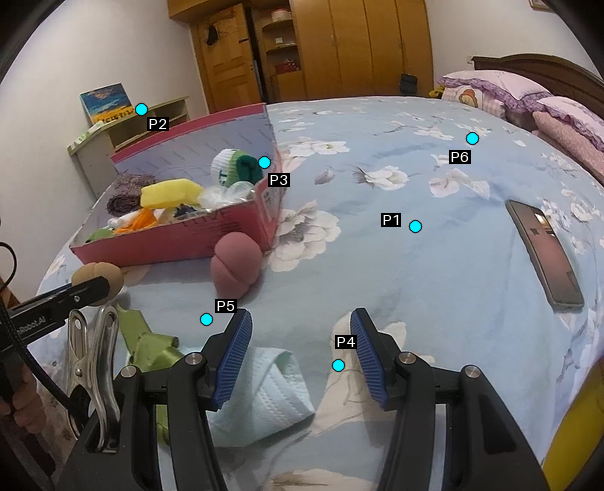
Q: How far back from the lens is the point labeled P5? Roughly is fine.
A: Somewhere near 6 inches.
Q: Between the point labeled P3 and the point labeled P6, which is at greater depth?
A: The point labeled P6, by depth.
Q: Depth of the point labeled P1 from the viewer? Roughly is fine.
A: I'd say 7 inches.
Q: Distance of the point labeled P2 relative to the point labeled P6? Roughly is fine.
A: It's about 93 inches.
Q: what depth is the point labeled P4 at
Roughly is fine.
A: 5 inches, roughly.
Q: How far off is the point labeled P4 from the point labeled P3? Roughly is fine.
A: Best guess: 11 inches.
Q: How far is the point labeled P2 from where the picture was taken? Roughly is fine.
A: That's 56 inches.
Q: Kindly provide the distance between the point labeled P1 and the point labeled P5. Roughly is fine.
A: They're about 7 inches apart.
